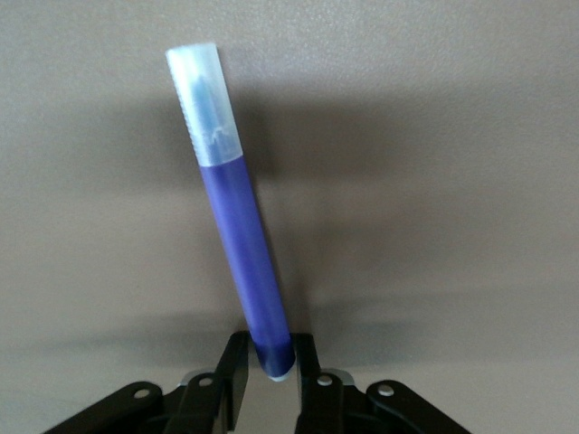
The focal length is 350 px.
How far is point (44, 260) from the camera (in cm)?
13.8
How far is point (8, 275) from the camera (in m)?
0.142
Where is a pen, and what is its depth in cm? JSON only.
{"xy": [194, 63], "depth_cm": 10.3}
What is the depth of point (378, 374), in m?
0.157
